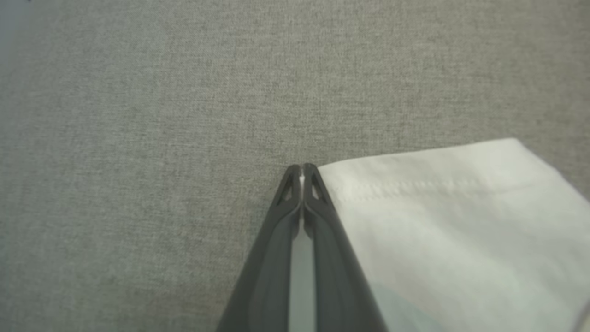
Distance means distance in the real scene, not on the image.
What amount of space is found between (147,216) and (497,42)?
0.18 meters

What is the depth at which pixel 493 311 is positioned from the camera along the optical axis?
0.08 m

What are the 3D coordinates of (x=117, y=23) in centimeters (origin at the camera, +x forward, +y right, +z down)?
(13.3, -10.8, -8.3)

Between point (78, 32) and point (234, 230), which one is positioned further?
point (78, 32)

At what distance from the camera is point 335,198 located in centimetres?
9.4

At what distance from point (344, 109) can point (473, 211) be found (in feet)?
0.22

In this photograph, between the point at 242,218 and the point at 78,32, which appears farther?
the point at 78,32

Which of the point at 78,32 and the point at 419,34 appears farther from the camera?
the point at 78,32

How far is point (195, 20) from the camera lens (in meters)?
0.12

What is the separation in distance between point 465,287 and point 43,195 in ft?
0.66

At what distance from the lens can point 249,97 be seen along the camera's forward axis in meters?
0.11

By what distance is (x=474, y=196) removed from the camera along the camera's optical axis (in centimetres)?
9.0

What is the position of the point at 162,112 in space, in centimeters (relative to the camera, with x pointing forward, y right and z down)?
(11.2, -6.6, -2.3)

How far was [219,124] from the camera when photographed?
107mm

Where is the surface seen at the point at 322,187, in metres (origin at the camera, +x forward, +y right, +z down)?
(0.085, 0.011, 0.011)

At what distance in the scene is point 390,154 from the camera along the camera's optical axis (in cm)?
9.5

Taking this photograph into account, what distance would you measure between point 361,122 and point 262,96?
0.05m

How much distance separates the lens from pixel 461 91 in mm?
98

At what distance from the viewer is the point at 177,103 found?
11.3 cm

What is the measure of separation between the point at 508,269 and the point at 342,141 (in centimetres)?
8.0

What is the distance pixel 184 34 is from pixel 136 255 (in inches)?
4.50
